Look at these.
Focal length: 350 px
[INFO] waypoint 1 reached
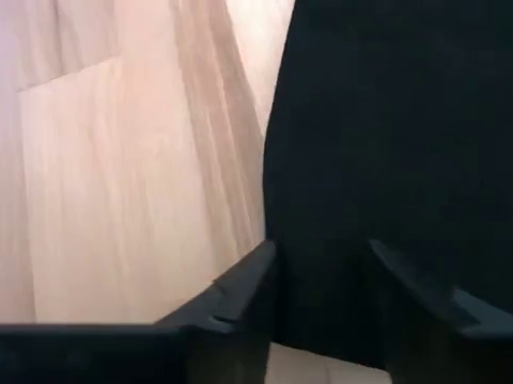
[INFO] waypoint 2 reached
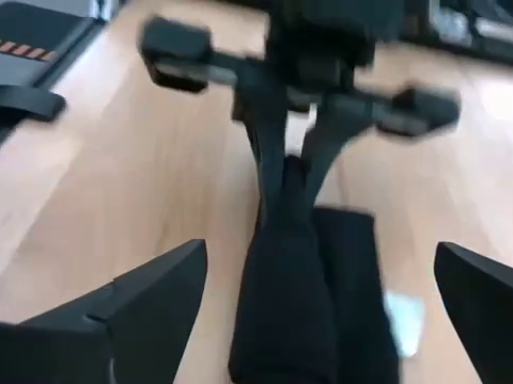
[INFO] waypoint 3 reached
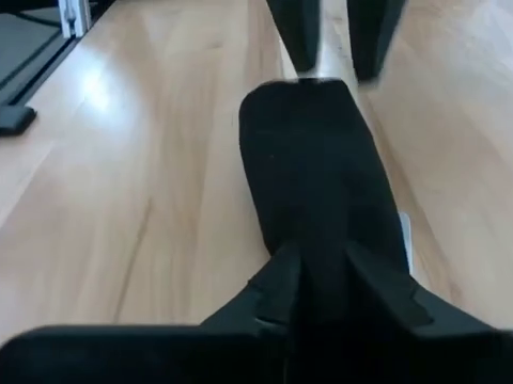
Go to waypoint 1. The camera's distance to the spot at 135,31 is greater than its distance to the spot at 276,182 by 3.1 centimetres.
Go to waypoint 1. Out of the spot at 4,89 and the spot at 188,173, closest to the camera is the spot at 188,173.
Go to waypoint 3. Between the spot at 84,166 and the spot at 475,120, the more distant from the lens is the spot at 84,166.
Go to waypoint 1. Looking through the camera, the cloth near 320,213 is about 10.8 centimetres away.
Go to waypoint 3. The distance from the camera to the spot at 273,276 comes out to 7.8 centimetres.
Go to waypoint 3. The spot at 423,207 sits 13.8 centimetres from the camera.
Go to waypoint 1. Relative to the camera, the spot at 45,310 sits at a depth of 12.7 centimetres.
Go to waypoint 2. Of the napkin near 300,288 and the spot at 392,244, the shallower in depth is the napkin near 300,288.
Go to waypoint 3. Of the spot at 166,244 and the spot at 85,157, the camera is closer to the spot at 166,244.
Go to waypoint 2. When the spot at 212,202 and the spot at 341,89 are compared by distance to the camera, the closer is the spot at 341,89.
